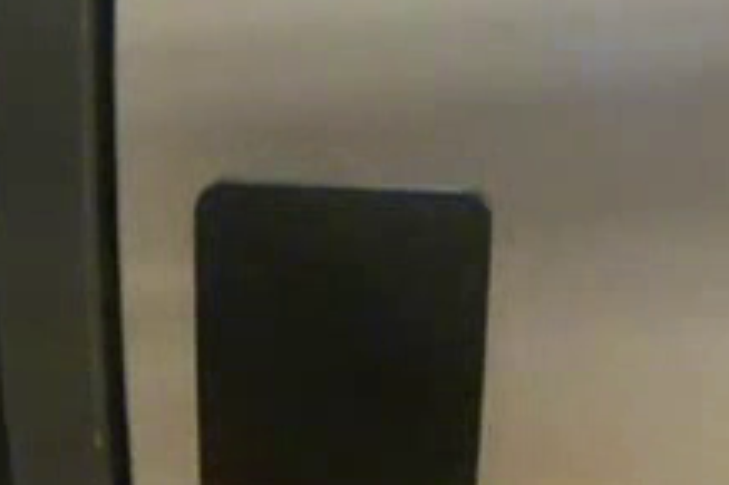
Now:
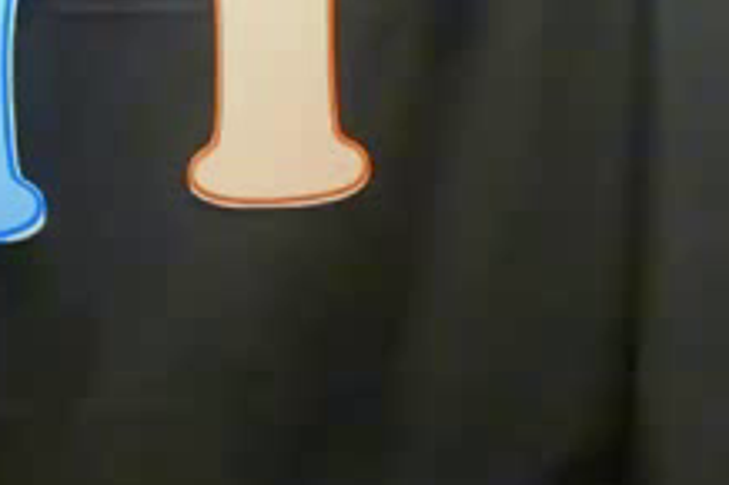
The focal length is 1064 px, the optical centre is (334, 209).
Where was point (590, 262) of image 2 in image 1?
out of view
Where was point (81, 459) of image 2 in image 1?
out of view
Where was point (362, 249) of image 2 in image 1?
out of view
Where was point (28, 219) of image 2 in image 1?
out of view
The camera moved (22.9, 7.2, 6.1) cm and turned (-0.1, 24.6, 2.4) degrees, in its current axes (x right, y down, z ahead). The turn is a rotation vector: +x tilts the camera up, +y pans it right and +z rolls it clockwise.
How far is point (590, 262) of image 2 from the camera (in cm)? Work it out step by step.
In image 1: out of view, so can't triangulate
Depth: about 87.0 cm
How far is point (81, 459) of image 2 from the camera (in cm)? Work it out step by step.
In image 1: out of view, so can't triangulate
Depth: about 82.8 cm
